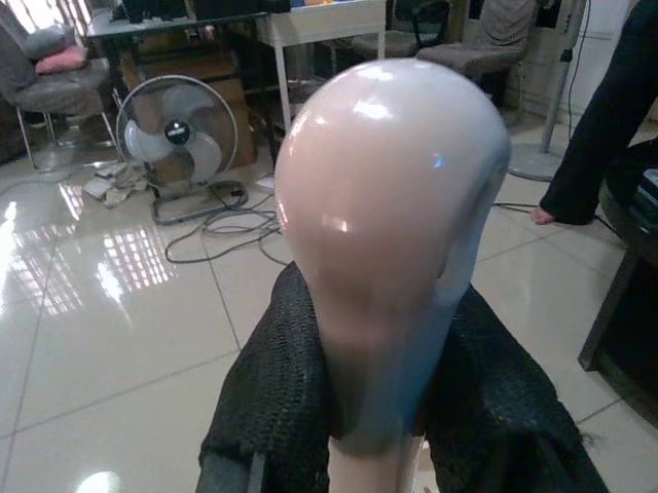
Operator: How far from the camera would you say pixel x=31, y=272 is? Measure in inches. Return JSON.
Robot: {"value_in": 52.5}
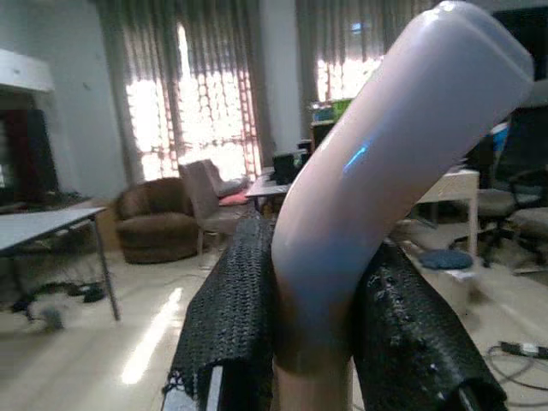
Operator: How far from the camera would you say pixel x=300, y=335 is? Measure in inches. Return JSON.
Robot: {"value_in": 3.0}
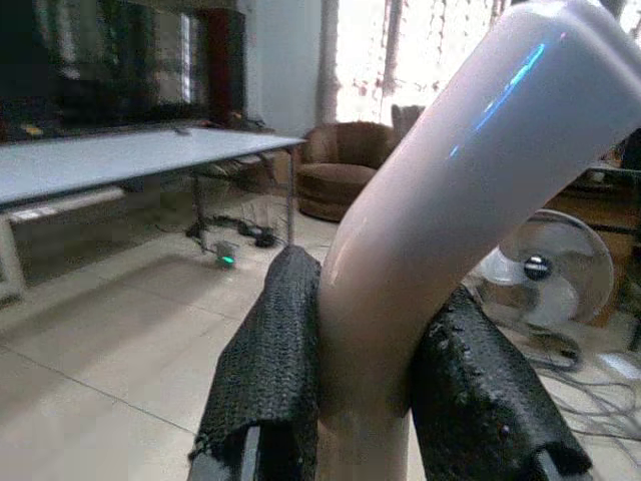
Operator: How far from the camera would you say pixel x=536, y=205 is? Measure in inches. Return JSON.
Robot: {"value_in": 2.6}
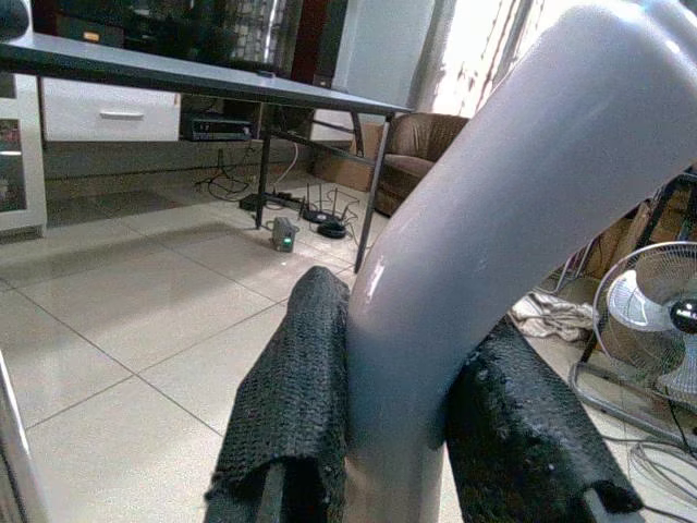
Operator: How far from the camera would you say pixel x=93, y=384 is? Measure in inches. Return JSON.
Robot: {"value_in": 35.2}
